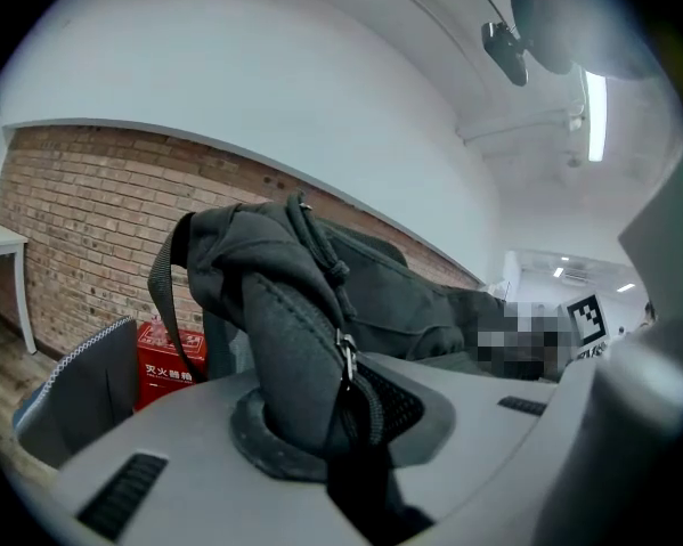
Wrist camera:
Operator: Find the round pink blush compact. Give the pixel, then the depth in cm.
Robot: I'd need a view that shows the round pink blush compact, and this one doesn't.
